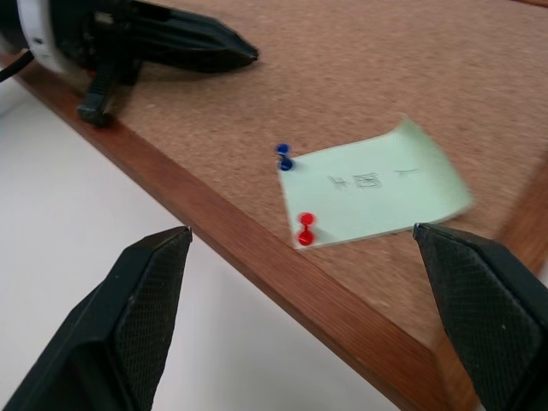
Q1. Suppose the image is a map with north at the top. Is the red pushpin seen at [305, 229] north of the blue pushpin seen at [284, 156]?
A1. No.

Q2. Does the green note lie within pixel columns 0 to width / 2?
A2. No.

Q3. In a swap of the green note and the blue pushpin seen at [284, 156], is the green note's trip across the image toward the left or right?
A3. Left.

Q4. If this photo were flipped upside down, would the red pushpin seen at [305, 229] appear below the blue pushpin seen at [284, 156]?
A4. No.

